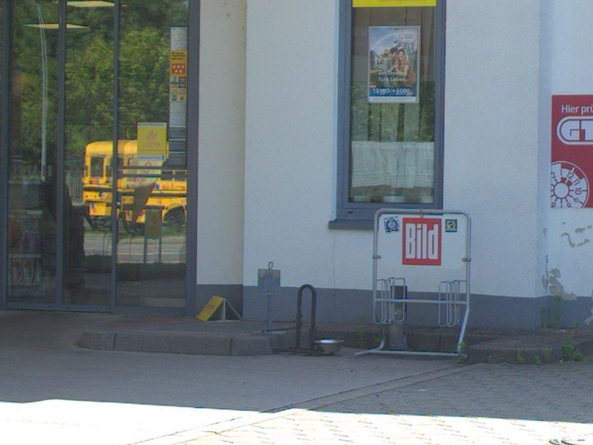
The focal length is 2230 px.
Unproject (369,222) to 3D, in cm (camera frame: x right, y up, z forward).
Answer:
(60, 0, 1836)

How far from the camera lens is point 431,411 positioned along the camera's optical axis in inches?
479

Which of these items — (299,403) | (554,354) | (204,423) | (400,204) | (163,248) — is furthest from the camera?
(163,248)

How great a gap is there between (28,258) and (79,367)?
28.5ft

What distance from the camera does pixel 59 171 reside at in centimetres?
2327

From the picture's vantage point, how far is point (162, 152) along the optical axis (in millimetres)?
23712

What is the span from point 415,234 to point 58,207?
7.09 m

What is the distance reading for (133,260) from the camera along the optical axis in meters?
24.2

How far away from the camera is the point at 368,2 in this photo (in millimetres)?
18419

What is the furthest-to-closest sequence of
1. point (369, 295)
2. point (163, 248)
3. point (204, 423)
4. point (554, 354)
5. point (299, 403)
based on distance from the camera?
point (163, 248)
point (369, 295)
point (554, 354)
point (299, 403)
point (204, 423)

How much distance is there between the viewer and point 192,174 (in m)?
19.9

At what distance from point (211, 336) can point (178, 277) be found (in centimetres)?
298

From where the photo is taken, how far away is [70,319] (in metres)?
18.5

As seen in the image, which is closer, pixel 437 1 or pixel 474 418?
pixel 474 418

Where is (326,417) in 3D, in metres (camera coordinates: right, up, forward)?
(0.16, -1.03, 11.92)

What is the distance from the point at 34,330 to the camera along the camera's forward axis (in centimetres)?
1754

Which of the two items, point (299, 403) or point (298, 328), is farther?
point (298, 328)

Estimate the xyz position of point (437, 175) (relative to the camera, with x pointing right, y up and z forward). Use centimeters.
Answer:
(117, 38, 1851)

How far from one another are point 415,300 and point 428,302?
643 millimetres

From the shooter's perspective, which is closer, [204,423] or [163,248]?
[204,423]

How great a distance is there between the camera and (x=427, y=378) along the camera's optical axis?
13.9m

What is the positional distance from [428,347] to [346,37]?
10.4 feet

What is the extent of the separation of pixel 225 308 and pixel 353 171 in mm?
1594
